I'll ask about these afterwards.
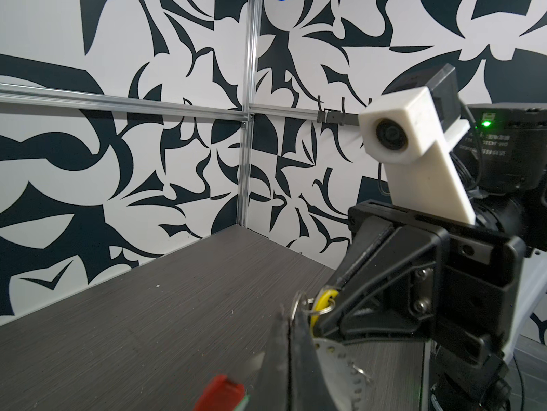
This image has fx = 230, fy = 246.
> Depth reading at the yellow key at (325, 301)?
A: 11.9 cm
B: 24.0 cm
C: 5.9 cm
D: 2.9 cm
A: 11.9 cm
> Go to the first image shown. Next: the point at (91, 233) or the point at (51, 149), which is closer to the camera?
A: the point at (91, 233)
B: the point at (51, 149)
B: the point at (51, 149)
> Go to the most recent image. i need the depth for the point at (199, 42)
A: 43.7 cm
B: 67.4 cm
B: 67.4 cm
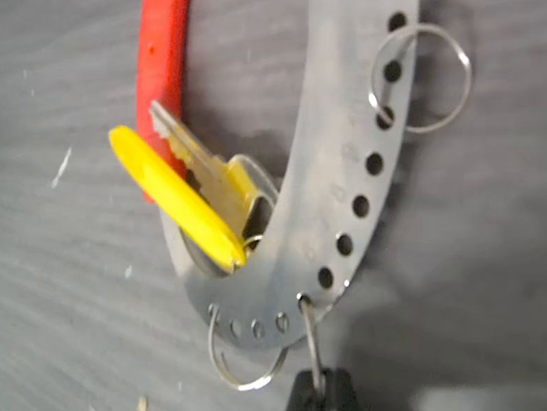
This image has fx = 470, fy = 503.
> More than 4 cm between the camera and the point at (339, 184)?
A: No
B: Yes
B: Yes
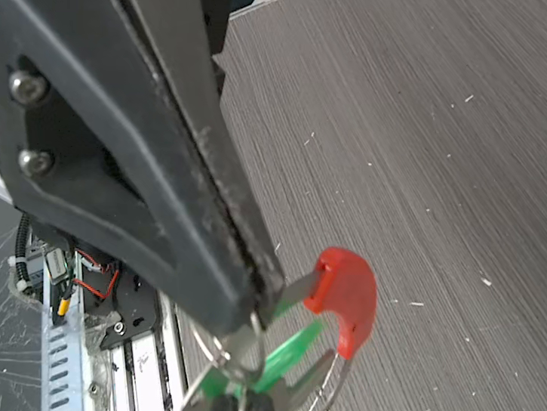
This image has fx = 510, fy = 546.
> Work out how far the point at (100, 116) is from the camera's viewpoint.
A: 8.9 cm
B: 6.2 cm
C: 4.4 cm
A: 8.9 cm
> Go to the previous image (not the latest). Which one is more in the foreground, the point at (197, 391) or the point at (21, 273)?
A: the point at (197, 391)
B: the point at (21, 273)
A: the point at (197, 391)
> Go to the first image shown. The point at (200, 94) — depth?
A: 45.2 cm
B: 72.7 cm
B: 72.7 cm
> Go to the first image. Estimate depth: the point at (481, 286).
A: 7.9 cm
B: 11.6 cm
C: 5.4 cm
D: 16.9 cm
B: 11.6 cm
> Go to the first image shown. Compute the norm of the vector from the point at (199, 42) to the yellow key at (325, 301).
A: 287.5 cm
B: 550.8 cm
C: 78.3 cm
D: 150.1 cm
C: 78.3 cm
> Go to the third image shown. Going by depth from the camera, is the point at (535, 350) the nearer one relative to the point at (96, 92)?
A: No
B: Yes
A: No
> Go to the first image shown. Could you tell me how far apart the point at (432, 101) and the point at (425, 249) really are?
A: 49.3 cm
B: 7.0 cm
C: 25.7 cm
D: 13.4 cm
B: 7.0 cm
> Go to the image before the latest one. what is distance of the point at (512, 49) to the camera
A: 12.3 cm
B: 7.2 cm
B: 7.2 cm
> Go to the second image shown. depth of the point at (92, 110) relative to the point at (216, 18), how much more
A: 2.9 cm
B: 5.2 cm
B: 5.2 cm
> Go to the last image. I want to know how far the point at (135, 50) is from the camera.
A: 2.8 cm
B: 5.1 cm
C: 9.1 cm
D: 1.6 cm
C: 9.1 cm
